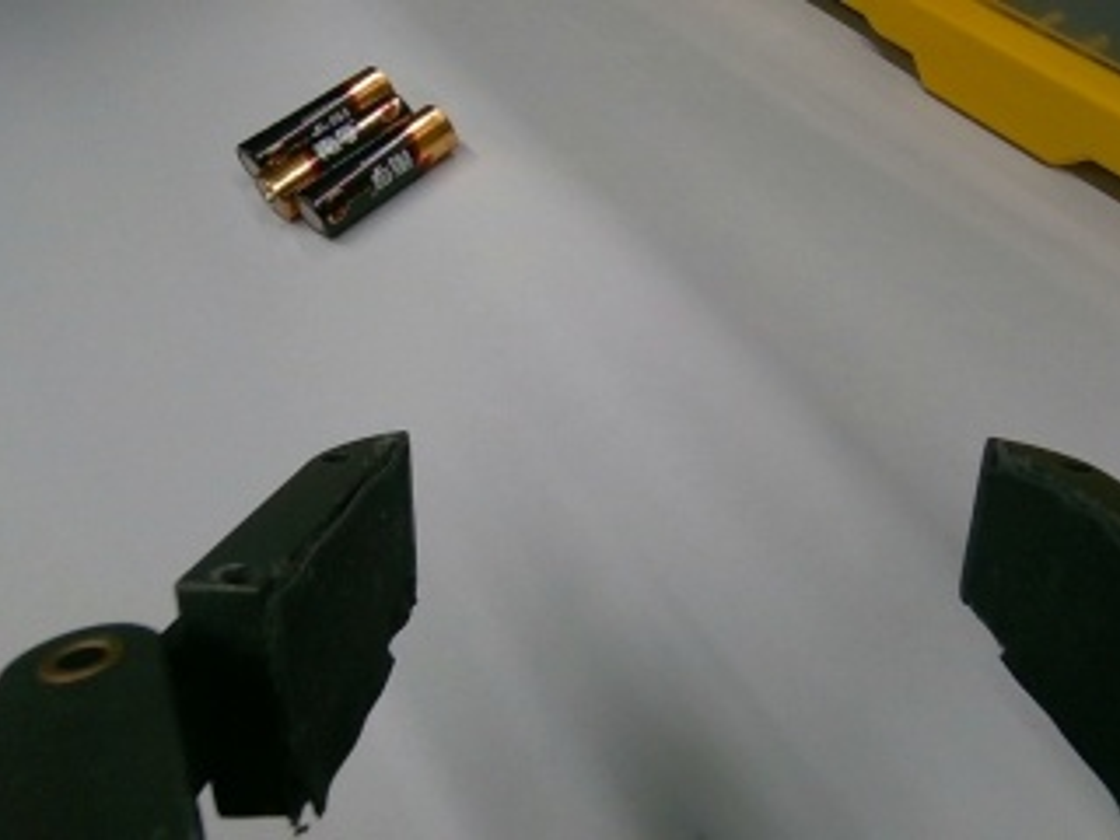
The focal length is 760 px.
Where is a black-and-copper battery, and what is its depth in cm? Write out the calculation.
Location: (390, 162)
Edge pixels: (306, 220), (447, 122)
Size in the image = sqrt((447 - 306)**2 + (220 - 122)**2) = 172 px
Actual size ~ 5.0 cm
Depth = focal length * actual size / size in the image = 760 * 5.0 / 172 = 22.1 cm
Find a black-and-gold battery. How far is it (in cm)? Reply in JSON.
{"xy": [309, 162], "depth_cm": 21.2}
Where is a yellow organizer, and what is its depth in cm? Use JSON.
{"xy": [1076, 113], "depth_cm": 20.9}
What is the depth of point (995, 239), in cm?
20.5
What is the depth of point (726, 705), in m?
0.142
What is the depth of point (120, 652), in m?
0.061
